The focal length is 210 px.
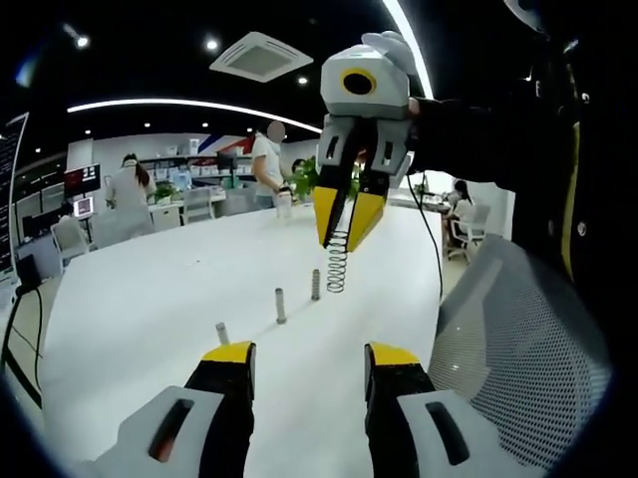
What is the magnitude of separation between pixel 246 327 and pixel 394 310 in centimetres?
24.9

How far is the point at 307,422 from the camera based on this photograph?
0.497 ft

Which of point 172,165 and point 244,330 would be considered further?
point 172,165

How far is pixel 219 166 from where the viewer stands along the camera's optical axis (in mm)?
4096

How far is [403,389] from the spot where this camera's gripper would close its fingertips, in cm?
6.1

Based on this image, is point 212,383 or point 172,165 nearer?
point 212,383

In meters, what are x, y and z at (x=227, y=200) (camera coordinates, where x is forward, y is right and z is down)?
(3.195, -1.424, -0.754)

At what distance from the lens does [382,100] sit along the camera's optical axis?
13.7 cm

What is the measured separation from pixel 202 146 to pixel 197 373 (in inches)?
267.61

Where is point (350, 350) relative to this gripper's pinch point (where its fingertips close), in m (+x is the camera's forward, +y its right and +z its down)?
(0.140, 0.044, 0.080)

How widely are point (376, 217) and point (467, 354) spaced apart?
220 mm

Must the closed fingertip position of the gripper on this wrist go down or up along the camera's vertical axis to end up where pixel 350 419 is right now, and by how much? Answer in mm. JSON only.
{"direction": "down", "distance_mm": 112}

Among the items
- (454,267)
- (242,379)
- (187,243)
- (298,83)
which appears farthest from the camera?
(298,83)

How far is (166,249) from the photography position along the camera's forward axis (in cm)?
63.9

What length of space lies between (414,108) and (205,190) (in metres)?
3.363

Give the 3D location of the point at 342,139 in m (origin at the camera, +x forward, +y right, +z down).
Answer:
(0.173, 0.025, -0.097)

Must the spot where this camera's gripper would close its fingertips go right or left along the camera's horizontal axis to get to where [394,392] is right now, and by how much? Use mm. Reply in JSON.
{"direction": "right", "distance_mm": 27}

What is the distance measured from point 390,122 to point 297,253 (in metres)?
0.498

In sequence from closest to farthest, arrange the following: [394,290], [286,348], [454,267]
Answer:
[286,348] → [394,290] → [454,267]

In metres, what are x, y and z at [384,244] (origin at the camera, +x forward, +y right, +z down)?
(0.725, 0.247, -0.008)

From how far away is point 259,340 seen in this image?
270mm

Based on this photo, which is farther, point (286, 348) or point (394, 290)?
point (394, 290)

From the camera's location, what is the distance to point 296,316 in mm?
330

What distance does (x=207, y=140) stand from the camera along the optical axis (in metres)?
5.219

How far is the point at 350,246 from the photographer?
15.8 centimetres

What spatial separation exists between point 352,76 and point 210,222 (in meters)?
1.169

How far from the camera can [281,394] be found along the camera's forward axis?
0.185m
